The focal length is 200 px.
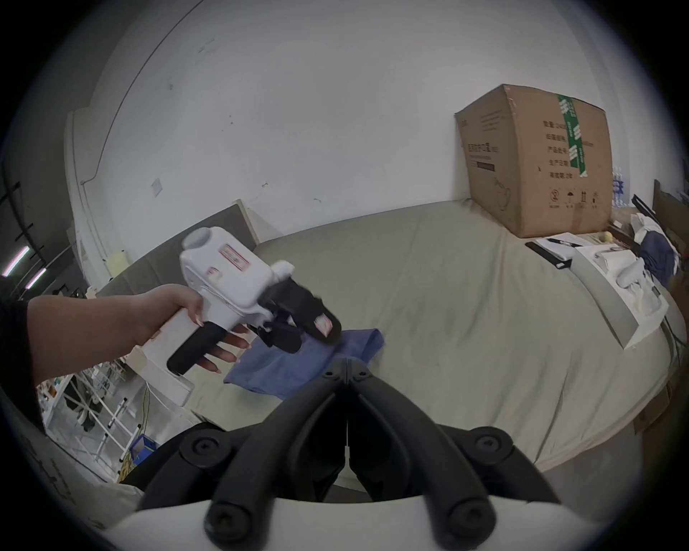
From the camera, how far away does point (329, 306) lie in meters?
0.511

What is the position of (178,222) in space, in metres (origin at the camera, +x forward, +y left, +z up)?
(1.601, 1.697, 0.551)

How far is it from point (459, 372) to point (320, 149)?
49.04 inches

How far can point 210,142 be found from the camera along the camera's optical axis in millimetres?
1121

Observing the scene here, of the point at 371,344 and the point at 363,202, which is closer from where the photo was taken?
the point at 371,344

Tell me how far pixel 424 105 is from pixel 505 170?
64.5cm

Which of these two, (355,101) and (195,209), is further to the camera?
(195,209)

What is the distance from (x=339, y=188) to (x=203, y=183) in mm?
1176

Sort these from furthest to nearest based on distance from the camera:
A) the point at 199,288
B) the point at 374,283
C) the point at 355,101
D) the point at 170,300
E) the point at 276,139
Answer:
the point at 276,139 > the point at 355,101 > the point at 374,283 > the point at 199,288 > the point at 170,300

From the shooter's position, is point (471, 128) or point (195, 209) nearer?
point (471, 128)

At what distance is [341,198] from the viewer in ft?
3.950

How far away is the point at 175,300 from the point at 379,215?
3.460 feet

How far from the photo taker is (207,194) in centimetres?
137.4

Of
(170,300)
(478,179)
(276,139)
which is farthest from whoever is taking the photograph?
(276,139)

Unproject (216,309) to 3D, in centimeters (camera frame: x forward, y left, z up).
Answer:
(19.7, 14.2, -3.8)

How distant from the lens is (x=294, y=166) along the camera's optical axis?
1145 mm

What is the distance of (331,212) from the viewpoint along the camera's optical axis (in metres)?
1.266

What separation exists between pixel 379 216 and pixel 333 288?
25.56 inches

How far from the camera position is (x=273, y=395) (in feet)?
1.011

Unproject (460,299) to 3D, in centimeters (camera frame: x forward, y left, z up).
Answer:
(38.7, -24.6, -5.0)

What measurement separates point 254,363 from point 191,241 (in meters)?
0.294

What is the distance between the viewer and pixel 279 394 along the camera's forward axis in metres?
0.304

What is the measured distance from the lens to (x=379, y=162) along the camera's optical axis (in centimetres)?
103.5
